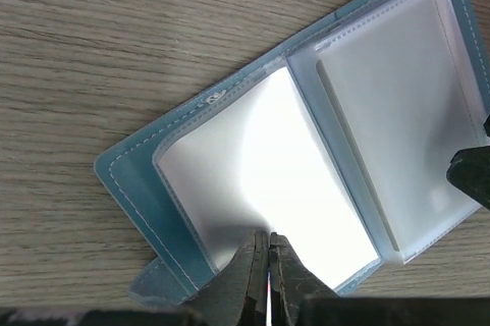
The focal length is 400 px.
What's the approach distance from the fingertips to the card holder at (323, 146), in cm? 2.7 centimeters
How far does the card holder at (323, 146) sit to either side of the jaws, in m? right: 0.021 meters
